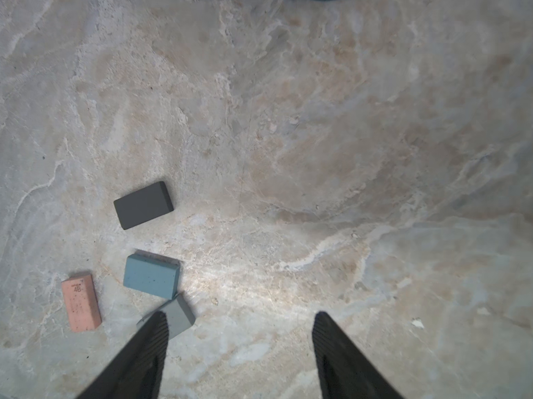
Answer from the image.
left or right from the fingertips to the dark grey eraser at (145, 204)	Left.
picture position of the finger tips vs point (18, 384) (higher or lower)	Higher.
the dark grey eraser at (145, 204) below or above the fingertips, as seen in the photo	Above.
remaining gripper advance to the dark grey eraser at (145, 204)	100 mm.
